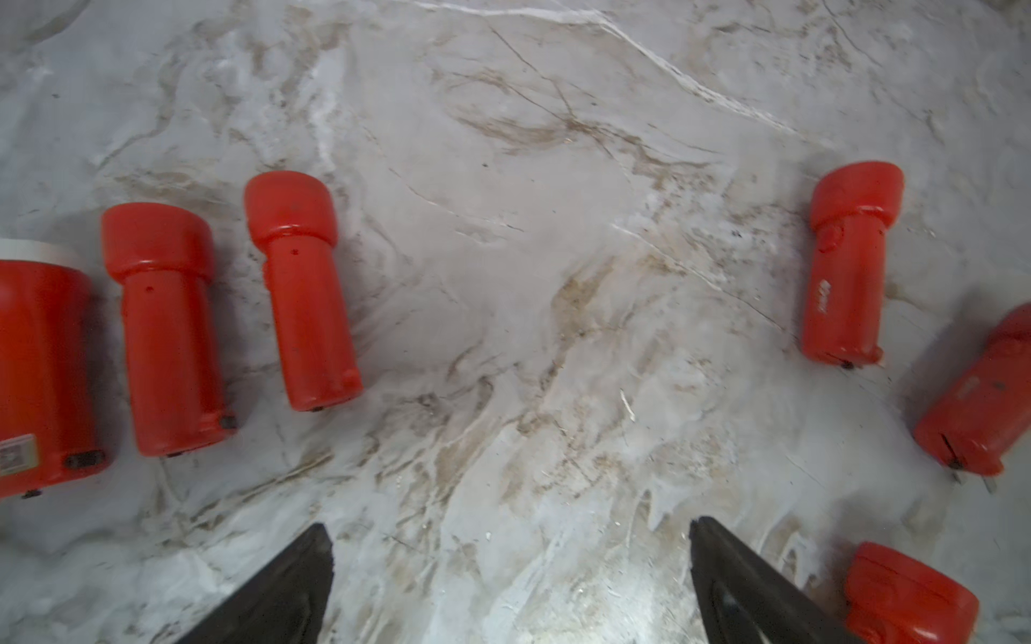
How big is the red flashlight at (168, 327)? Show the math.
True span ≈ 12.1 cm
Edges: (152, 203), (184, 451)
Span in pixels = √((184 - 152)² + (451 - 203)²) = 250 px
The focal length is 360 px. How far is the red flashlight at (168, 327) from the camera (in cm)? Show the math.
Depth = focal length · true span / span in pixels = 360 · 12.1 / 250 = 17.4 cm
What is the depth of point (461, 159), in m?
0.255
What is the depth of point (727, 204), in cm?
26.5
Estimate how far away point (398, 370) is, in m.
0.221
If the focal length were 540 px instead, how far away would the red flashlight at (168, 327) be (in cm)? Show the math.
Depth = focal length · true span / span in pixels = 540 · 12.1 / 250 = 26.1 cm
